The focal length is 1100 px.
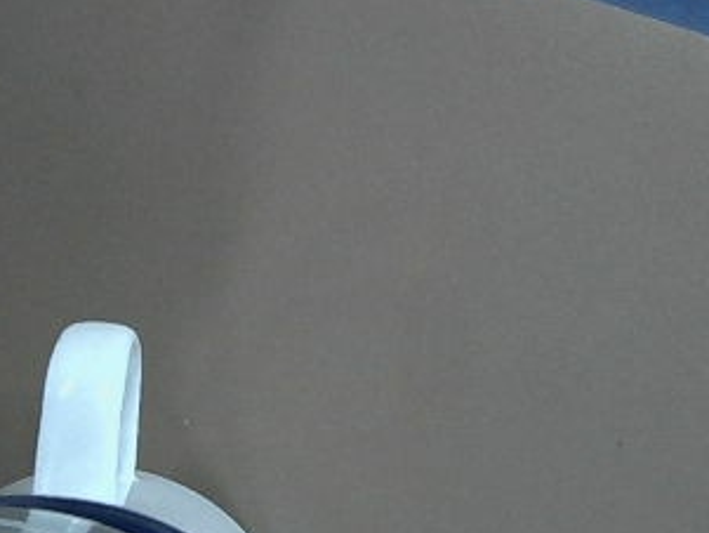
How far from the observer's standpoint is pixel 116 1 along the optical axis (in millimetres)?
270

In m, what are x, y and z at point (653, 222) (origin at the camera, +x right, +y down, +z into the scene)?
(0.075, -0.011, 0.282)

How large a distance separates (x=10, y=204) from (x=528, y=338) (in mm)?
132

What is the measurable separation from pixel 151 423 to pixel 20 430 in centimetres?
3.2

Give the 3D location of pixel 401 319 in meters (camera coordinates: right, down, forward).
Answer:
(0.012, 0.013, 0.273)

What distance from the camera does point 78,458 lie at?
7.42 inches

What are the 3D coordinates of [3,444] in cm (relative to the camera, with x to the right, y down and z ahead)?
(-8.6, 4.3, 26.0)

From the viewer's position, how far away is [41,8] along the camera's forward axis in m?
0.268

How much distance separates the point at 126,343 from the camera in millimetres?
201

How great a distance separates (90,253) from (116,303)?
14 millimetres

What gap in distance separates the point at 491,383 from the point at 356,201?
5.6cm

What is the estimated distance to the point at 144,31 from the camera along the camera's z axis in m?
0.270

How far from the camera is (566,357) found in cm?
27.8

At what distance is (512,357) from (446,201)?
4.2cm

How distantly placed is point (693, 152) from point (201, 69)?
4.92 inches

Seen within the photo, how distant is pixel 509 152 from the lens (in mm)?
279

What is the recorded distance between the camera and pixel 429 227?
27.5 cm

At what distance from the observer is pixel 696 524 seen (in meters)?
0.279
